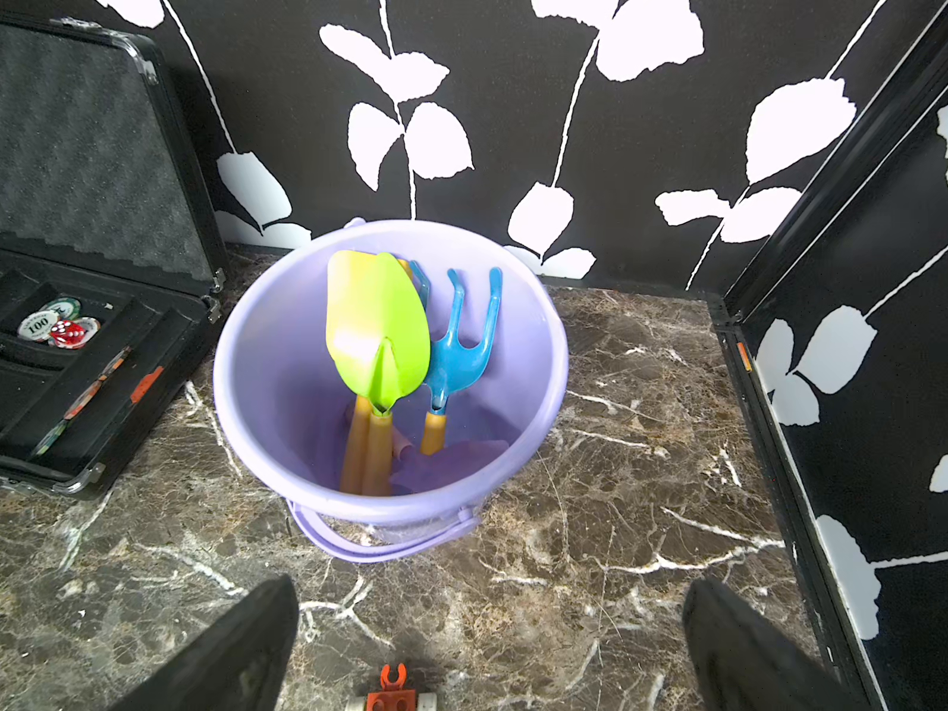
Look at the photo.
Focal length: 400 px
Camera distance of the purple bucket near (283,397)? Approx. 28 cm.
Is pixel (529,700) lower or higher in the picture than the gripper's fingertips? Lower.
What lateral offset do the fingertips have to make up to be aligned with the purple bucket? Left 14 cm.
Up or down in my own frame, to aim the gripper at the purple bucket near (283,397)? Down.
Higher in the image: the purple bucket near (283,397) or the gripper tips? The purple bucket near (283,397).
